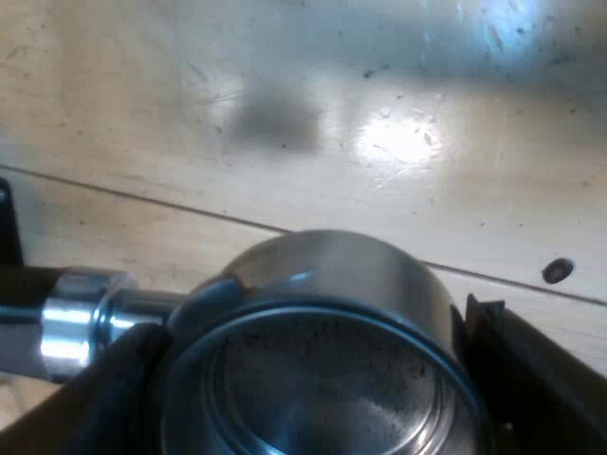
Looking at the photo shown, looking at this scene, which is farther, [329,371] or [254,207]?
[254,207]

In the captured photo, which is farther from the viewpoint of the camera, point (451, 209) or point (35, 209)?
point (35, 209)

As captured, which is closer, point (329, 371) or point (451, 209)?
point (329, 371)

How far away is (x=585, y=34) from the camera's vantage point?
20.6cm

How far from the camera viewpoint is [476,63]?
0.733 ft

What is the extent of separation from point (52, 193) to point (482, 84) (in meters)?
0.250

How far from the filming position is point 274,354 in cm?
11.8

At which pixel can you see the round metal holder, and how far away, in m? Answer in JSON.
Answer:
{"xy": [322, 379], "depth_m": 0.119}

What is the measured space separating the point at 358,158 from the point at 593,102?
0.310ft

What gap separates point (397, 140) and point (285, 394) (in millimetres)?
152

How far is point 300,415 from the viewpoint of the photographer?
0.403 feet

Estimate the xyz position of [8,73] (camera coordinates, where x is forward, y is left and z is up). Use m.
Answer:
(0.322, 0.167, 0.091)

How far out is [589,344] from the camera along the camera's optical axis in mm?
247

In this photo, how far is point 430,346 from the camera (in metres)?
0.092

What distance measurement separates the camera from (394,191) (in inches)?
10.10

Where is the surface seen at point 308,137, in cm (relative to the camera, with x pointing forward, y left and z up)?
(26.3, 0.1, 4.6)

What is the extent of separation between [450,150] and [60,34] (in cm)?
20.5

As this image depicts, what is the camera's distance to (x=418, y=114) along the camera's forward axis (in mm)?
239
